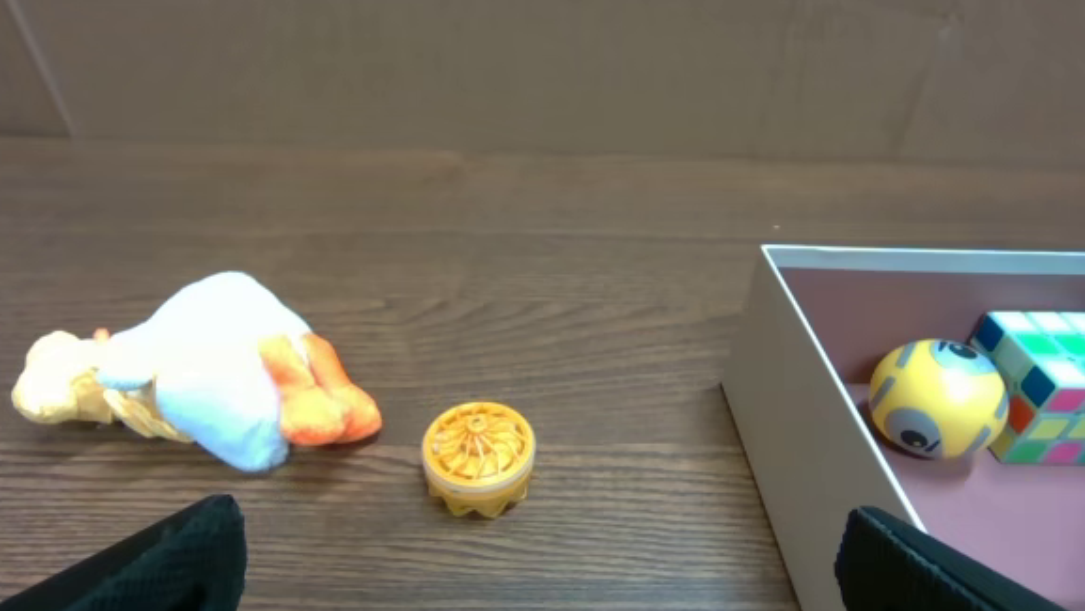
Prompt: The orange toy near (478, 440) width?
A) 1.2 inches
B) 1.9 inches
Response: B) 1.9 inches

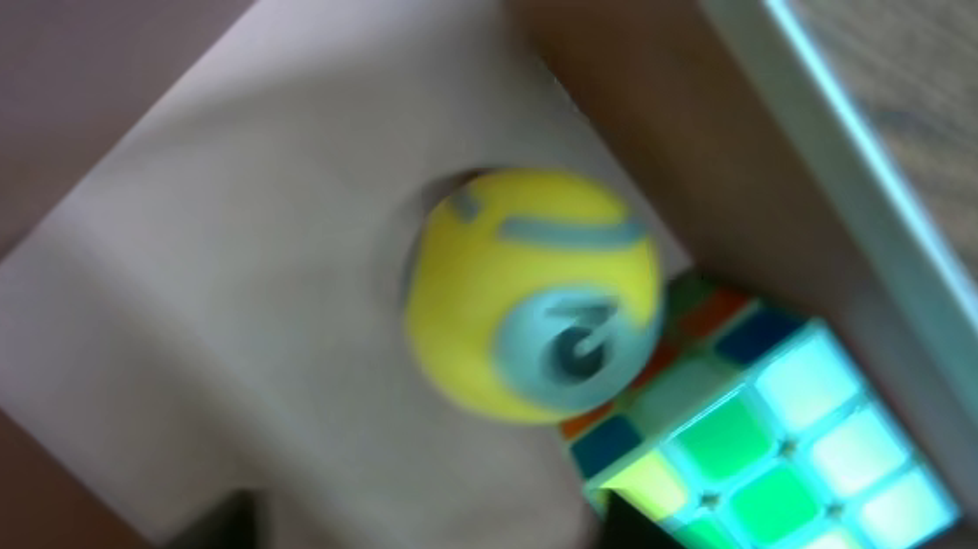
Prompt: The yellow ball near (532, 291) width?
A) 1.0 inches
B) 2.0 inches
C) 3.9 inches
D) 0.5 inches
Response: B) 2.0 inches

